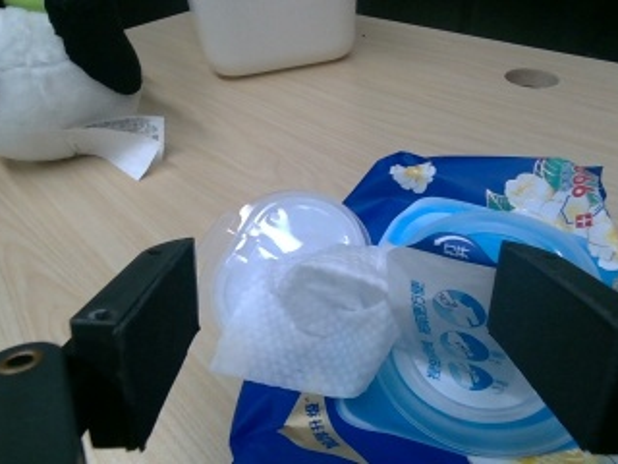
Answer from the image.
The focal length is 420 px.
**How much farther from the camera is the surface at <288, 37> than the surface at <12, 120> (centimetres)? No need to be exact. Just the number.**
13

**How much farther from the camera is the surface at <427, 113> than the surface at <391, 348> (centimetres)? No need to be exact. Just the number.**
22

**How much farther from the camera is the surface at <445, 60> than the surface at <568, 289> (centimetres)? No need to be exact. Just the number.**
39

**Let me know the depth of the surface at <209, 62>. Give it in centimetres. No need to be exact. Just the number.**
46

